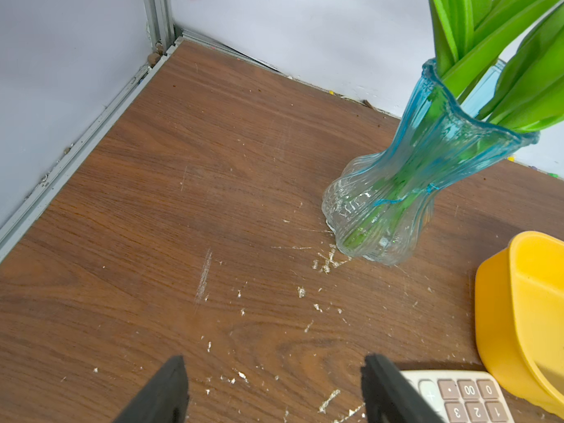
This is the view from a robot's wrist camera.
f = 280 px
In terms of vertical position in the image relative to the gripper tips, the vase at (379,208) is further up.
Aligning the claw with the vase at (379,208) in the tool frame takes 10.0cm to the right and 2.6cm down.
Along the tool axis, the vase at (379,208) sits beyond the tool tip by 16.9cm.
